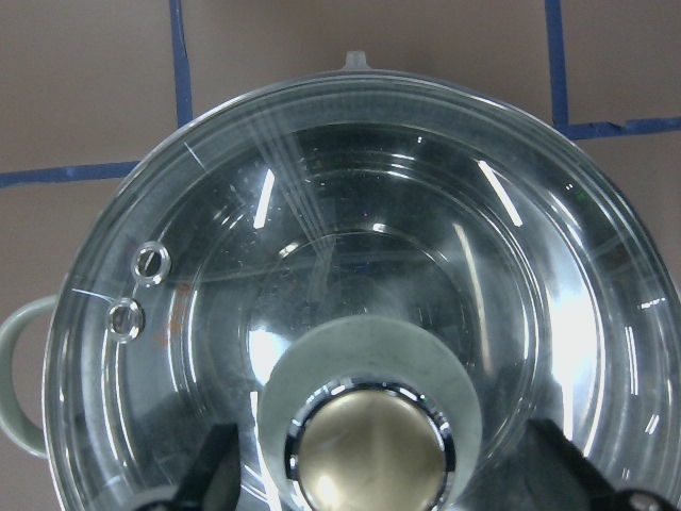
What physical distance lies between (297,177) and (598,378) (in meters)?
0.15

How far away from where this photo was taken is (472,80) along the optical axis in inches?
12.32

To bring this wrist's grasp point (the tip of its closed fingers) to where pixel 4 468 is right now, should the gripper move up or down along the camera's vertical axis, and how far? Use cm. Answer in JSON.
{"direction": "down", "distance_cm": 8.8}

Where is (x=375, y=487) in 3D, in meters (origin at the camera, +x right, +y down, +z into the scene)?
(0.007, 0.059, 0.124)

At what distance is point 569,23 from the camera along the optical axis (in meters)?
0.31

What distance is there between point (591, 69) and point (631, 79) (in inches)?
1.04

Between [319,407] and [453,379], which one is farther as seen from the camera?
[453,379]

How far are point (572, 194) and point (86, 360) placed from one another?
194 mm

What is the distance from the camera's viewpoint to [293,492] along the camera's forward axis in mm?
130

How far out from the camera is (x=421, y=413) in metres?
0.12

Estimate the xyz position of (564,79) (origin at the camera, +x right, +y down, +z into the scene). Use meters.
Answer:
(0.138, -0.110, 0.312)

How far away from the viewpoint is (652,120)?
0.31 metres

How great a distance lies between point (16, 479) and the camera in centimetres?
33.4

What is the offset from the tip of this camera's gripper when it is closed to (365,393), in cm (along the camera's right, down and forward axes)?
(-0.6, -2.4, -3.4)

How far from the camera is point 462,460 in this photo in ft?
0.48

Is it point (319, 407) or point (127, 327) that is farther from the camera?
point (127, 327)

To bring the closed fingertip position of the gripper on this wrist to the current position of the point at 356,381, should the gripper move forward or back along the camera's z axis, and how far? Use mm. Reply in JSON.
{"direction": "back", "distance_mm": 30}

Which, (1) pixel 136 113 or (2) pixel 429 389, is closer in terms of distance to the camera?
(2) pixel 429 389

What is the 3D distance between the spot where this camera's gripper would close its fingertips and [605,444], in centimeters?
10.1

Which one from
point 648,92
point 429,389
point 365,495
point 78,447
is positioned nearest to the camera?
point 365,495

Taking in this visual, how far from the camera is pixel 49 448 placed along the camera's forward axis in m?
0.18

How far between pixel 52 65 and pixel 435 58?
0.817 feet

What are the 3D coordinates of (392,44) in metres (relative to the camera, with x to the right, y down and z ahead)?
(0.029, -0.133, 0.314)

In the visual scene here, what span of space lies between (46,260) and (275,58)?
20.2 cm

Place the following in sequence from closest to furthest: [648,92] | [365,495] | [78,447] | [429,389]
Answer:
1. [365,495]
2. [429,389]
3. [78,447]
4. [648,92]

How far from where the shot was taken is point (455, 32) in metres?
0.31
